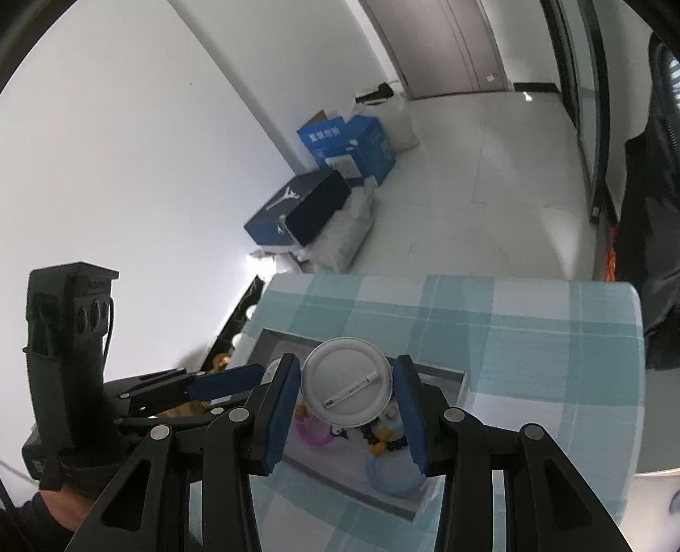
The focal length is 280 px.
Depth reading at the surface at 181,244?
About 848 mm

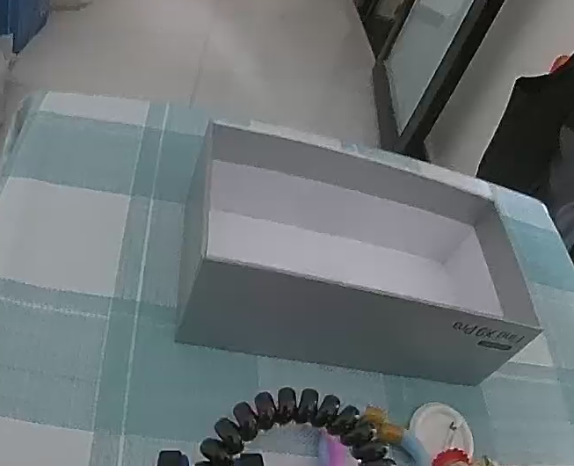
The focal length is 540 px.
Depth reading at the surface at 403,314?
About 243 mm

